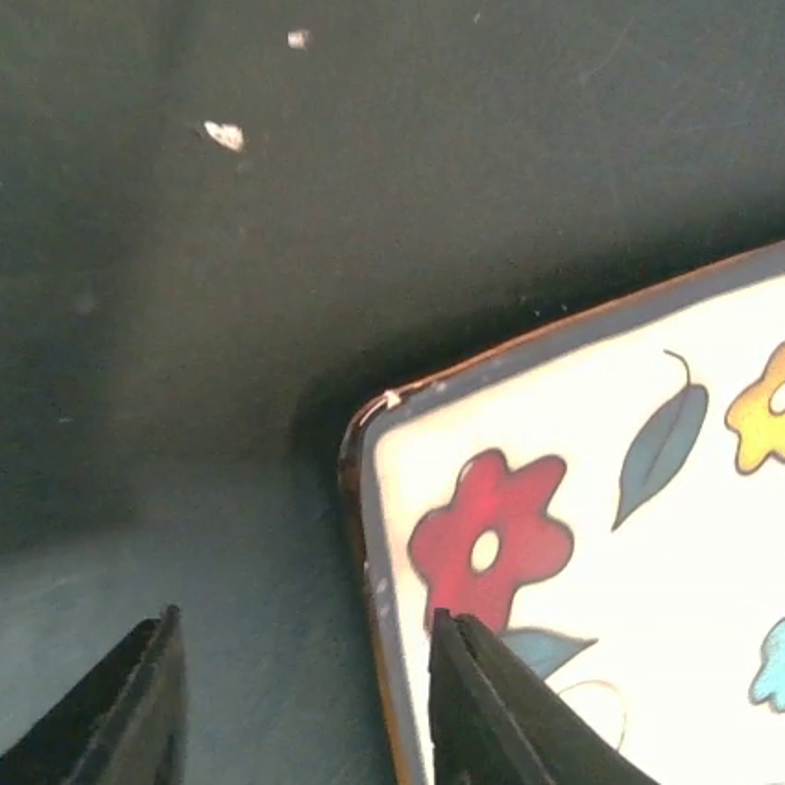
**Question:** What's the forward offset of the yellow flower from the fingertips along the tool axis? No need to be exact.
**Answer:** approximately 7 centimetres

**Question:** In the tool frame, what is the left/right and up/down move toward the yellow flower? No need to be exact.
**Answer:** 10 centimetres right; 0 centimetres up

